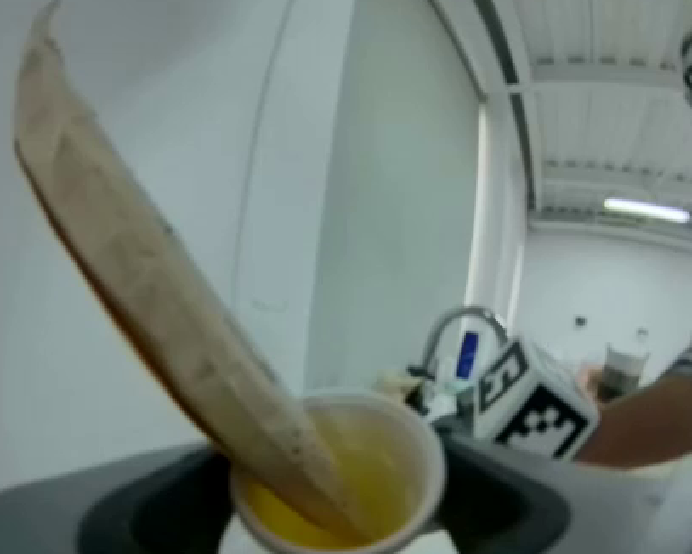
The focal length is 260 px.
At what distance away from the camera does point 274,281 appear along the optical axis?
0.801ft

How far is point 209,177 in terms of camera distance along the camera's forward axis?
190mm

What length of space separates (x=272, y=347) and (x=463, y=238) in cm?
135.8

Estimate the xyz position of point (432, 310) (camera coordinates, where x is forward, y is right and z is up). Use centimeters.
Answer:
(106.0, 37.0, -13.6)

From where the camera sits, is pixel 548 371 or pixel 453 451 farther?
pixel 548 371

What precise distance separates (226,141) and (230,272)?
113 mm

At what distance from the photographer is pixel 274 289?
24.5 cm

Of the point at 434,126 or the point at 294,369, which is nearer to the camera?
the point at 294,369

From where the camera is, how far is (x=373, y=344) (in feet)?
2.25

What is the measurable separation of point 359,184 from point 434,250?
533 mm

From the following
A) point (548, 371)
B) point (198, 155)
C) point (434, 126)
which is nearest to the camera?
point (548, 371)

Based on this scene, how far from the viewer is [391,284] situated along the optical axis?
743 millimetres

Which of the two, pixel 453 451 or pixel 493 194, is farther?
pixel 493 194

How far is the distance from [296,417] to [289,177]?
0.767 ft

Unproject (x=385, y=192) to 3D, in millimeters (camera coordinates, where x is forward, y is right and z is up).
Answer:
(680, 104, 226)

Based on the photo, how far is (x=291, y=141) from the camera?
0.809ft

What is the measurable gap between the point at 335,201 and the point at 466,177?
1139 mm

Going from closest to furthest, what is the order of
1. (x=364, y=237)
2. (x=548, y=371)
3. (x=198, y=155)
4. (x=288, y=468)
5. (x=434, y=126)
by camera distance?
(x=288, y=468), (x=548, y=371), (x=198, y=155), (x=364, y=237), (x=434, y=126)

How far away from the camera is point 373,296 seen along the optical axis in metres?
0.67

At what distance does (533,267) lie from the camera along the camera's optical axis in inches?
137.30

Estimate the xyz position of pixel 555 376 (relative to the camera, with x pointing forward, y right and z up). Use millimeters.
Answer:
(132, 136, -59)

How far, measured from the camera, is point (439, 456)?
78 mm

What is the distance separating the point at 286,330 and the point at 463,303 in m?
1.49
